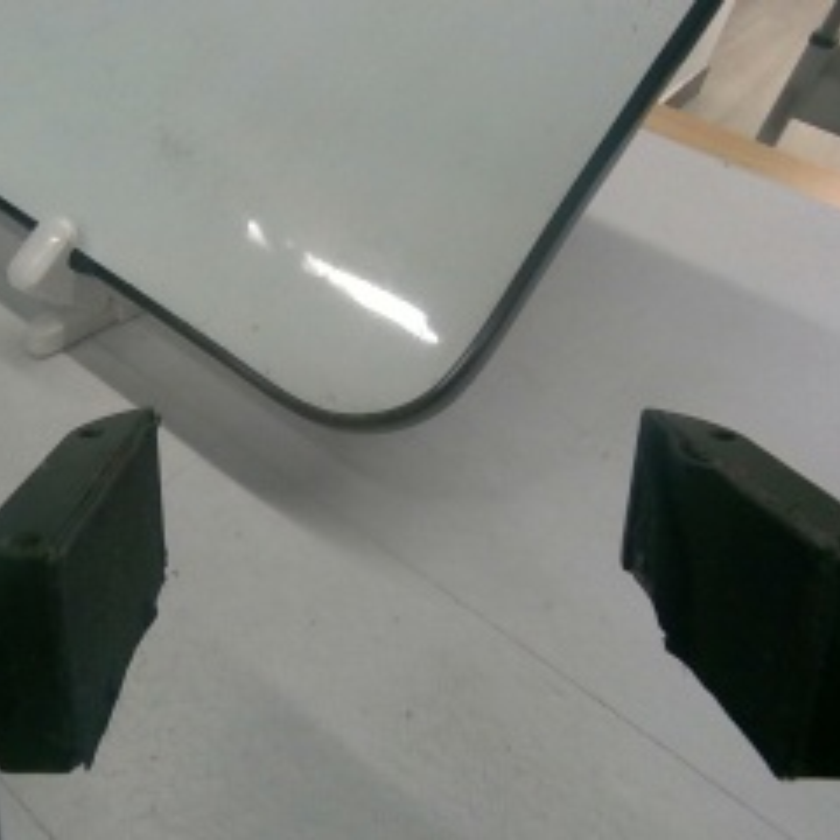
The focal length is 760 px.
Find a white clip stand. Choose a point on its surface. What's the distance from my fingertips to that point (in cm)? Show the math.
Where the fingertips would meet: at (388, 463), depth ≈ 11.2 cm
White clip stand: at (89, 306), depth ≈ 21.7 cm
Ahead = object depth − fingertip depth = 21.7 − 11.2 = 10.5 cm
Right of the fingertips ≈ -7.7 cm
Down from the fingertips ≈ -3.9 cm
Distance = √(ahead² + right² + down²) = √(10.5² + (-7.7)² + (-3.9)²) = 13.6 cm
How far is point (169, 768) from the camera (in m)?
0.146
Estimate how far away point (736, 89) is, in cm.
216.3
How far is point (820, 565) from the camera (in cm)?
6.8
